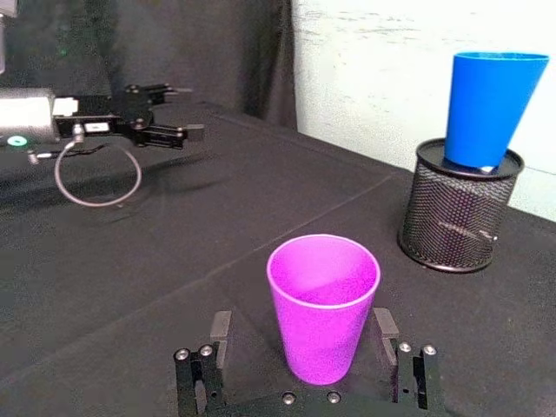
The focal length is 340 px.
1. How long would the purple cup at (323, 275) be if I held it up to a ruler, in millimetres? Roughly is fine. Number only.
92
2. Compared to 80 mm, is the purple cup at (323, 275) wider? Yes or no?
no
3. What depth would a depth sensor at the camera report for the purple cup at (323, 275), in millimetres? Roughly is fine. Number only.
232
